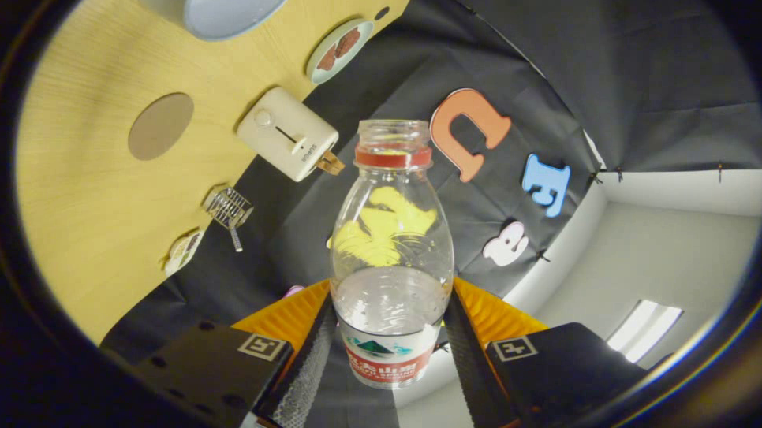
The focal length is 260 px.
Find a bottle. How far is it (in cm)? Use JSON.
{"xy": [393, 249], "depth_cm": 9.8}
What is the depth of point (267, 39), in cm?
27.8
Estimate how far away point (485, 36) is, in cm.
84.1
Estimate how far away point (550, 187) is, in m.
1.122
